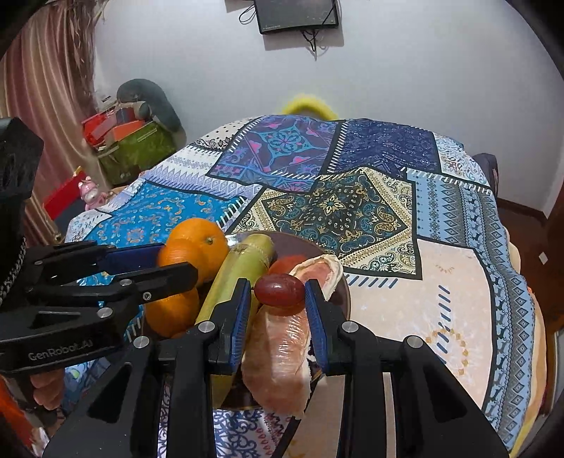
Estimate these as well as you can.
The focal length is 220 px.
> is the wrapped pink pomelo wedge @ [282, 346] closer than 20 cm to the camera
yes
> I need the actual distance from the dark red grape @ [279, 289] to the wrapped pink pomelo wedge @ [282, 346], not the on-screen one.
3.6 cm
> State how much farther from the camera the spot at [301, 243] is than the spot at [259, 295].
10.1 cm
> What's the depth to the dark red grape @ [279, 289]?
11.5 cm
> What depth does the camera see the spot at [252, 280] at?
13.7 cm
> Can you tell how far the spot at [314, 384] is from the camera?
13.3 cm
